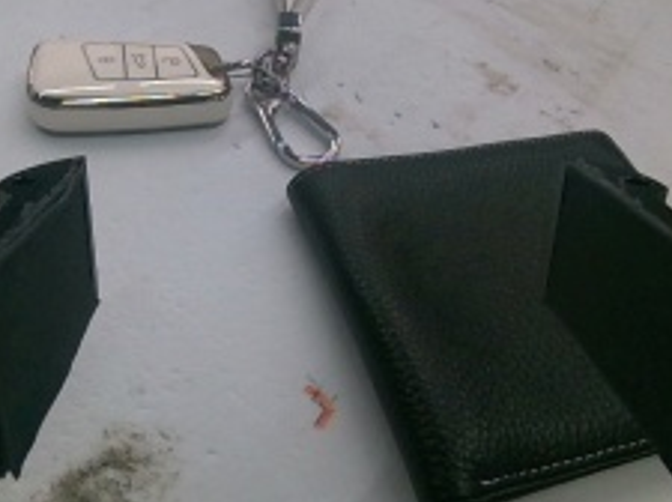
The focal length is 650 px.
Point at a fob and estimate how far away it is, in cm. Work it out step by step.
Location: (103, 85)
Opposite edges: (28, 88), (228, 88)
Span in the image = 228 - 28 = 200 px
True span ≈ 6.5 cm
Distance = focal length · true span / span in the image = 650 · 6.5 / 200 = 21.1 cm
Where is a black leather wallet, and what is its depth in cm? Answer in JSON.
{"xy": [428, 225], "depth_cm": 18.5}
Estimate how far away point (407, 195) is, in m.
0.192
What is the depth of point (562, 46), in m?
0.286
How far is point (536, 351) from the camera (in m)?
0.159
